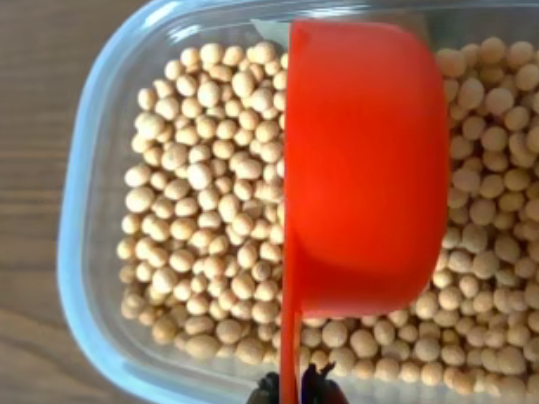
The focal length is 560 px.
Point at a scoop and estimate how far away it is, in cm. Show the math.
Position in the image: (366, 130)
Endpoints: (284, 219), (444, 223)
Size in pixels = sqrt((444 - 284)^2 + (223 - 219)^2) = 160 px
True size: about 2.8 cm
Depth = focal length * true size / size in pixels = 560 * 2.8 / 160 = 9.8 cm
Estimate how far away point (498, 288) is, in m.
0.150
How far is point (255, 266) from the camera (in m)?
0.164
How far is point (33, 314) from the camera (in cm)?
26.3
